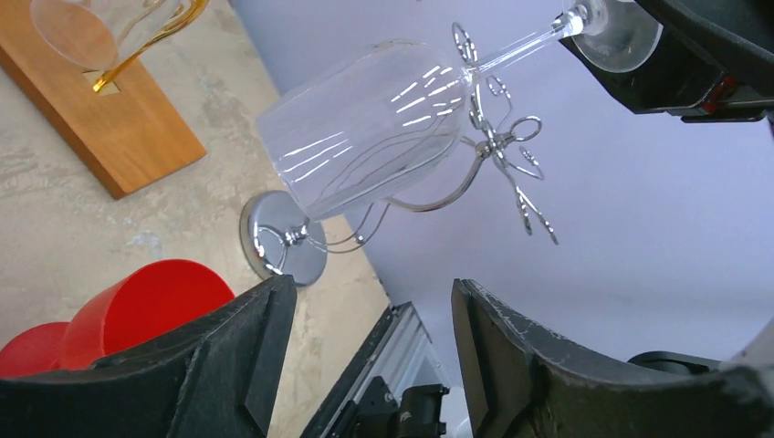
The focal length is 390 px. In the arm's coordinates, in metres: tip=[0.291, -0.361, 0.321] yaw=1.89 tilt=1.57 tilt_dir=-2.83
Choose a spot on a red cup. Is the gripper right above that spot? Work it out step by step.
Red cup: at (172, 291)
Spot straight below the gripper: (40, 422)
Error right in the image: about -0.005 m (measured parallel to the ground, though from here the point appears right of the landing spot)
Error up in the image: about 0.054 m
Image right, in the arm's axes = (cos(yaw), sin(yaw)) = (cos(1.89), sin(1.89)) = (-0.314, 0.949)
Image up, in the arm's axes = (-sin(yaw), cos(yaw)) = (-0.949, -0.314)
Move = error right * image right + error up * image up = -0.005 * (-0.314, 0.949) + 0.054 * (-0.949, -0.314) = (-0.050, -0.022) m
Goal = tip + move = (0.291, -0.361) + (-0.050, -0.022) = (0.241, -0.383) m
Length of the move = sqrt((-0.050)^2 + (-0.022)^2) = 0.055 m
Lined up (within 0.02 m)? 0.055 >= 0.02, so no
